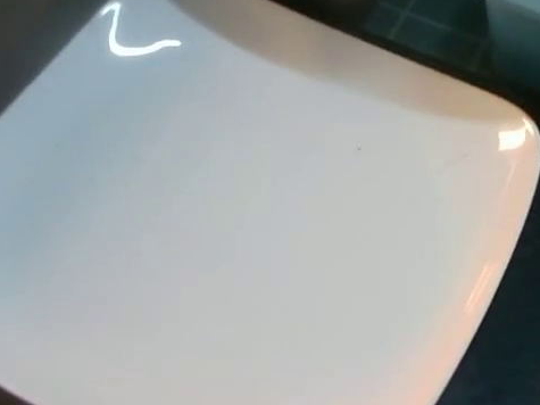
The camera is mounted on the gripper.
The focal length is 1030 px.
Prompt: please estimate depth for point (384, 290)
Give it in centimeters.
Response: about 46.2 centimeters

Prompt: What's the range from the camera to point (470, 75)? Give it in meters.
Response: about 0.531 meters

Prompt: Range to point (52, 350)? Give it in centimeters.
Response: about 45.0 centimeters

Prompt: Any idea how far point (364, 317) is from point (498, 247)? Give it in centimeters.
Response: about 6.9 centimeters

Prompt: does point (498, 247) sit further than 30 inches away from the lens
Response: no

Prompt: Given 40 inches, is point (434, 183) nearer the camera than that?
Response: yes

